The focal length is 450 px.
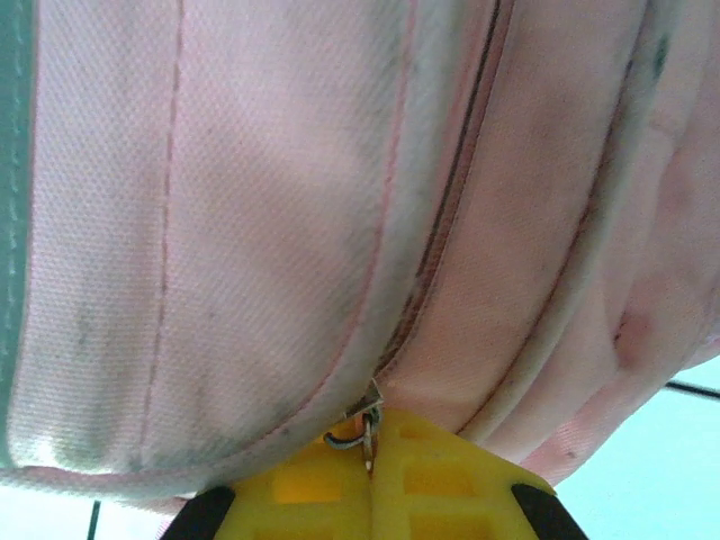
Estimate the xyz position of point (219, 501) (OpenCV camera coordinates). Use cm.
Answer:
(-1.9, 3.1, 6.0)

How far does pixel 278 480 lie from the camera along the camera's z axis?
67 millimetres

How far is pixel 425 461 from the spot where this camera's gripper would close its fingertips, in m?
0.02

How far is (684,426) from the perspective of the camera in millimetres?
194

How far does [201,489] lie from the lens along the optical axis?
0.06m

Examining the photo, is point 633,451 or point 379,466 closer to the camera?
point 379,466

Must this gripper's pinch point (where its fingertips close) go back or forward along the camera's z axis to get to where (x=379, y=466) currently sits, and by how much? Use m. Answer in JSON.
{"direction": "back", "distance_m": 0.024}

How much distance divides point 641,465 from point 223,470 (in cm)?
20.0

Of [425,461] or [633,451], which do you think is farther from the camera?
[633,451]

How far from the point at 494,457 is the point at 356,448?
0.02 m

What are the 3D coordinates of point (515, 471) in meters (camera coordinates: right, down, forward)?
(0.023, 0.029, 0.066)

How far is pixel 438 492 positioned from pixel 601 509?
177mm

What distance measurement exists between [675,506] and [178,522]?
22.7 centimetres

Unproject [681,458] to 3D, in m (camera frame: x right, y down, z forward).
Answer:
(0.142, 0.081, 0.195)

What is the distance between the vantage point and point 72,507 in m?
0.23

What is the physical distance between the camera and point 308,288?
7.6 cm

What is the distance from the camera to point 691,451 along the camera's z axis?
194 millimetres

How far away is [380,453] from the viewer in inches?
2.84

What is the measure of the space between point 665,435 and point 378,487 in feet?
0.63

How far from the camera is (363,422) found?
0.270ft

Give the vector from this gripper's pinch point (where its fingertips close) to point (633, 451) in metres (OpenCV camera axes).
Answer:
(0.121, 0.045, 0.104)

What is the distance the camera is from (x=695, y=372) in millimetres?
193
